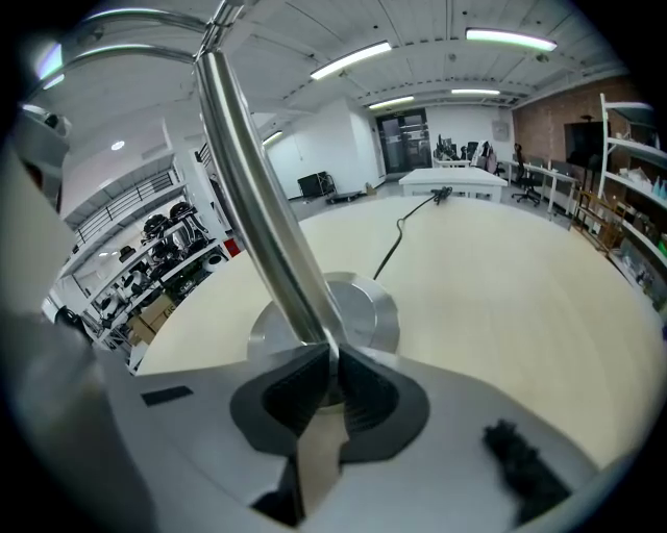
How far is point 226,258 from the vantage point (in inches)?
75.86

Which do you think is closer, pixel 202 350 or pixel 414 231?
pixel 202 350

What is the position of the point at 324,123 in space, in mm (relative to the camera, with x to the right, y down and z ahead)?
(-346, -4001, 3429)

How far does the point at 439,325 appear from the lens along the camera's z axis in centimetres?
13.6

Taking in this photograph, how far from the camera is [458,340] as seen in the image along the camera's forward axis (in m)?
0.117

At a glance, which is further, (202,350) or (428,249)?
(428,249)

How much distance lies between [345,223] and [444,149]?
340.6 cm

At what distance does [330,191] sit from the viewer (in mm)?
4515

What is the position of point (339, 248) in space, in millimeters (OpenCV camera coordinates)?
(4, -40, 324)

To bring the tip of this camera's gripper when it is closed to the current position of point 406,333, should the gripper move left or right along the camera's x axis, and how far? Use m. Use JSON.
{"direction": "right", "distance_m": 0.076}

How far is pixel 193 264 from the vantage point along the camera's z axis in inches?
71.32

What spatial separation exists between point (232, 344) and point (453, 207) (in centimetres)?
57.1

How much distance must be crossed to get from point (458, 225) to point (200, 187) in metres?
2.773

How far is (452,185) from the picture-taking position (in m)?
0.686

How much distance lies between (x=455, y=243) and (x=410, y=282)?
13.7 centimetres

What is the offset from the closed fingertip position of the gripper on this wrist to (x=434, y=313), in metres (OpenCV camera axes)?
(0.111, -0.003, 0.042)

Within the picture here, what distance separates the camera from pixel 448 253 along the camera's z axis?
22.1 cm

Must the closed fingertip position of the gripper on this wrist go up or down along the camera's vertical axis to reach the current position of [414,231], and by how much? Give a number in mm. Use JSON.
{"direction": "up", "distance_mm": 129}

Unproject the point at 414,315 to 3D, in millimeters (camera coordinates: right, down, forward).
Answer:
(83, 52, 155)

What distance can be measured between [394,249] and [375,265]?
57mm

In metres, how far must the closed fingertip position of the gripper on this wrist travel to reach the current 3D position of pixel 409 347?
0.080

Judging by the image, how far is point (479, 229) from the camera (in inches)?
9.94

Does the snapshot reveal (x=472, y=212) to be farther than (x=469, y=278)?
Yes

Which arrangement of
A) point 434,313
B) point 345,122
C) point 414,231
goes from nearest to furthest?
point 434,313 → point 414,231 → point 345,122

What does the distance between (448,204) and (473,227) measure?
0.165 meters

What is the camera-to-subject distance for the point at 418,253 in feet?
0.793

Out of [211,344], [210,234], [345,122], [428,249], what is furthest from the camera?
[345,122]
